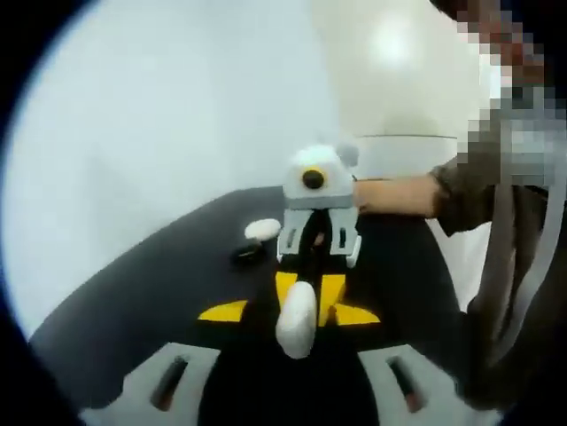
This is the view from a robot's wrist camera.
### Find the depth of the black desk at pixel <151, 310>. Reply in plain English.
In camera coordinates, the black desk at pixel <151, 310> has a depth of 7.0 in.

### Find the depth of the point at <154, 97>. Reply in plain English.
In camera coordinates, the point at <154, 97> has a depth of 16.6 in.

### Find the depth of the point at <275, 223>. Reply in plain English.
In camera coordinates, the point at <275, 223> has a depth of 13.0 in.

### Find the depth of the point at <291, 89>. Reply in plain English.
In camera coordinates, the point at <291, 89> has a depth of 22.1 in.

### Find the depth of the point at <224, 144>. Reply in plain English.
In camera coordinates, the point at <224, 144> has a depth of 30.1 in.

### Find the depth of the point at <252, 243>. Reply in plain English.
In camera coordinates, the point at <252, 243> has a depth of 10.9 in.

